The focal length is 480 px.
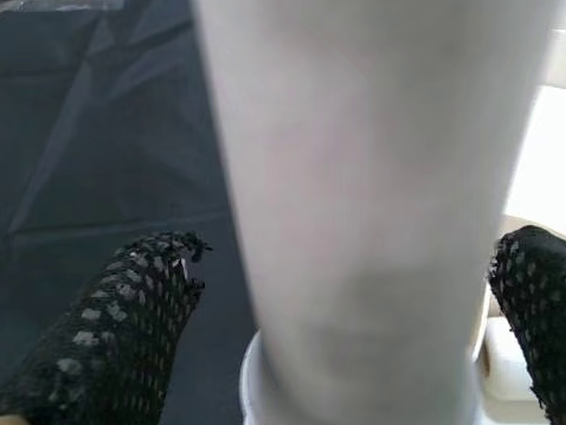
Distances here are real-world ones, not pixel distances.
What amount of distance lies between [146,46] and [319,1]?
0.345 m

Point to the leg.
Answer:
(360,174)

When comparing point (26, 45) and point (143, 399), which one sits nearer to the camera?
point (143, 399)

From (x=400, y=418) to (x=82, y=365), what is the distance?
4.7cm

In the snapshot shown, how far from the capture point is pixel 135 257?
3.14 inches

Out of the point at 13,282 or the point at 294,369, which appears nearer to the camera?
the point at 294,369

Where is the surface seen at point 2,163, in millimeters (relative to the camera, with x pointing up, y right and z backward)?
(26, -150, -260)

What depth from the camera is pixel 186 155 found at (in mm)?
249

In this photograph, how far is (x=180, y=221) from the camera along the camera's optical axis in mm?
212

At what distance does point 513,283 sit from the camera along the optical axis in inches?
3.38

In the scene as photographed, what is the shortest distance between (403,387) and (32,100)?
0.316m

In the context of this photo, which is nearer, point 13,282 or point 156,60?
point 13,282

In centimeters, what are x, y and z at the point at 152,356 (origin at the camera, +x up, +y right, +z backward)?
(-2.2, -2.0, -7.3)

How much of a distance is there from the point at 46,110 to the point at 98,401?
281mm

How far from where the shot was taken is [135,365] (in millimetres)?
68

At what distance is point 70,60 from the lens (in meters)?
0.348

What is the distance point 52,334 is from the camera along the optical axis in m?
0.063

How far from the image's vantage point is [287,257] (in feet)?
0.207
